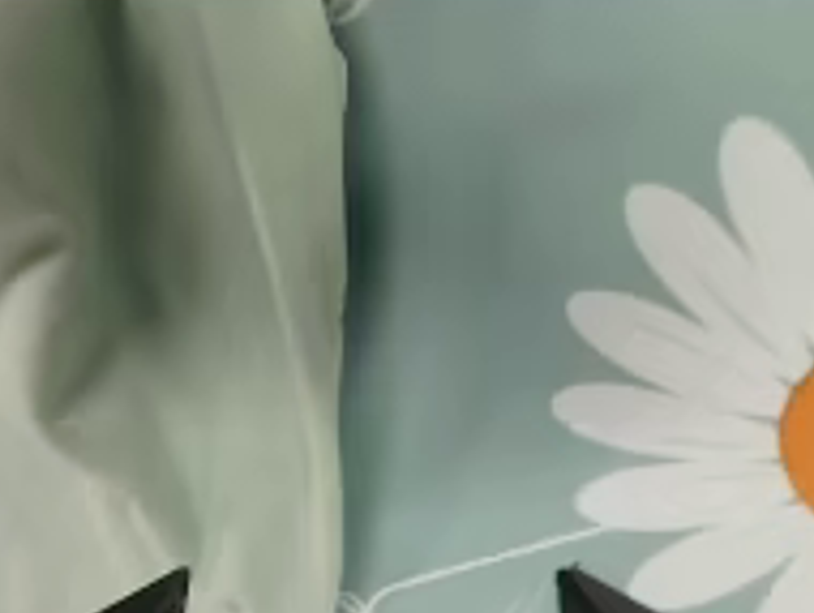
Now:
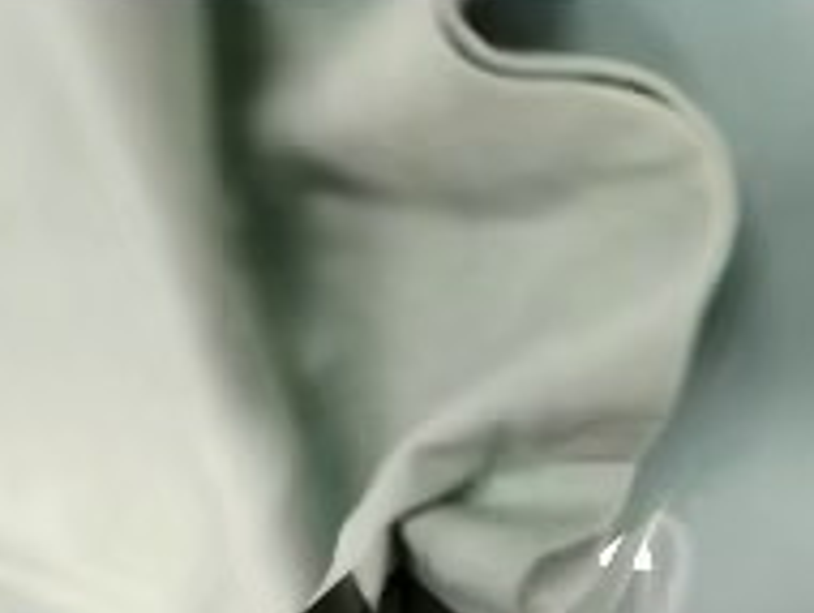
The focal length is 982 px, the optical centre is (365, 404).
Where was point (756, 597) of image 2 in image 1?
[395, 553]
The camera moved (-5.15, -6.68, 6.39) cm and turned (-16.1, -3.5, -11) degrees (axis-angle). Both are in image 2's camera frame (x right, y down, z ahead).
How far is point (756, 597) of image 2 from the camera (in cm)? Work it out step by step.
Same point in image 1: (395, 553)
Lens distortion: small
Without the rotation = (395, 553) rotated by (16.1, 3.5, 11) degrees = (453, 286)
Disparity in y = 286 − 597 = -311 px
Pixels from centre = 286 − 404 = -118 px
Depth = (focal length × move down − pixels from centre × move ahead) / disparity = (982 × (-6.68) − (-118) × 6.39) / (-311) = (-6559.76 − (-754.02)) / (-311) = -5805.74 / (-311) = 18.7 cm
